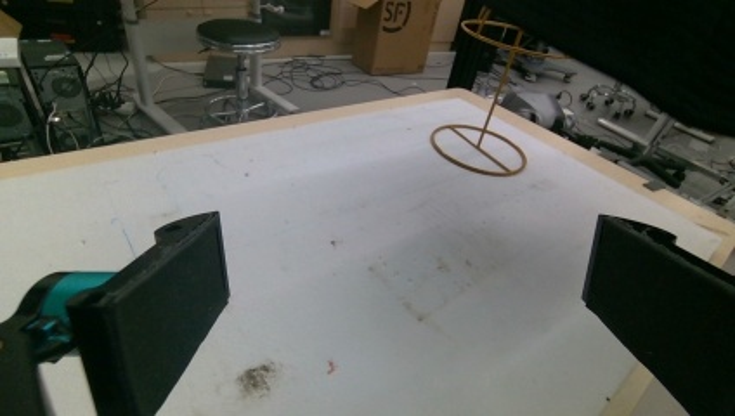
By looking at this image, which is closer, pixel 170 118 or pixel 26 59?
pixel 26 59

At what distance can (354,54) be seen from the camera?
9.837 feet

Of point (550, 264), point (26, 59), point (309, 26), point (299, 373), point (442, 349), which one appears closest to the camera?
point (299, 373)

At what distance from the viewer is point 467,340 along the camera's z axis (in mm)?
327

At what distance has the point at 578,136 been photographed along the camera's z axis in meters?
2.30

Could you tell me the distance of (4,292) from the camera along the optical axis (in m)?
0.30

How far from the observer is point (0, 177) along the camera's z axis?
40.5 cm

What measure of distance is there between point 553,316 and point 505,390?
0.348 feet

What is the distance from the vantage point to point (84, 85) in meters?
1.45

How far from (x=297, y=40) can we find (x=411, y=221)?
2.81 metres

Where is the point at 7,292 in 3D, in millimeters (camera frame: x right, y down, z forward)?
(-286, 67, 297)

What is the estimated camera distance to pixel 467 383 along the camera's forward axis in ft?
0.97

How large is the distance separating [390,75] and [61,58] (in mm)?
2078

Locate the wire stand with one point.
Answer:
(484, 130)

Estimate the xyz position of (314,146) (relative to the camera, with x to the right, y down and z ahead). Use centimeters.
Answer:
(-7.8, -9.0, 55.1)

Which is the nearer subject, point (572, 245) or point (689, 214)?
point (572, 245)

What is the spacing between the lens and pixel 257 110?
74.43 inches

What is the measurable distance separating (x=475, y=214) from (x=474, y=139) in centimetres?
22.3
